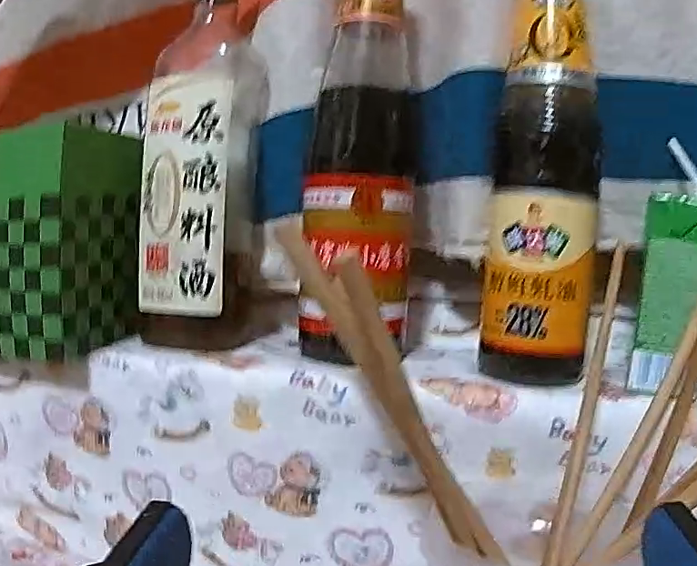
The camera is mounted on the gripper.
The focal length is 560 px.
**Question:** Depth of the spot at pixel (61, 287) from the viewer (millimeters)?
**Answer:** 277 mm

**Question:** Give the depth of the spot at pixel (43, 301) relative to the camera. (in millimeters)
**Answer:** 279 mm

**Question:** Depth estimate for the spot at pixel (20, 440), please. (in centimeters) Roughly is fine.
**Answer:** 32 cm

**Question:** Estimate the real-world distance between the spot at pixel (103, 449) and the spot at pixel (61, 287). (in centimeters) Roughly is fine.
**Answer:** 10 cm

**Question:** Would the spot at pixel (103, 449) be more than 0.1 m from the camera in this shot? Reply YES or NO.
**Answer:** YES

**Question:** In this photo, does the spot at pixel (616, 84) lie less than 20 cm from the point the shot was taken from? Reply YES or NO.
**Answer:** NO

